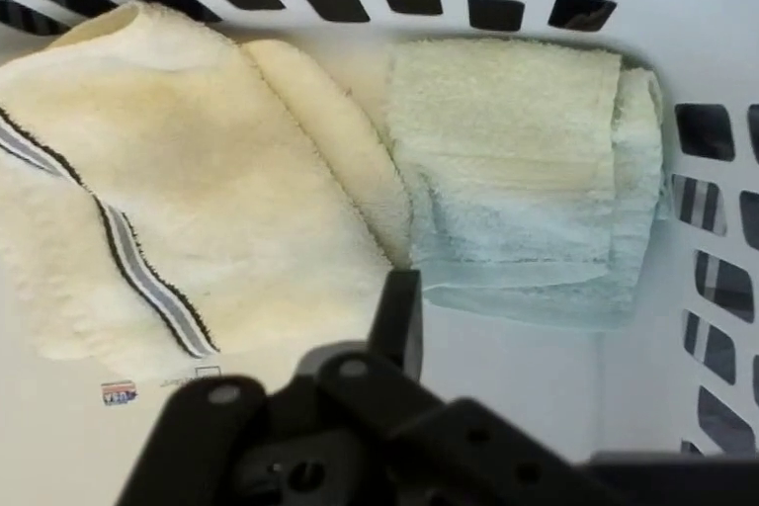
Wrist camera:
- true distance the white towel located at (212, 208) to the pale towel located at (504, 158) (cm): 13
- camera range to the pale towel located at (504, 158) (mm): 328
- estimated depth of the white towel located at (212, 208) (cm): 31
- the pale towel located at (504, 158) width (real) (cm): 12
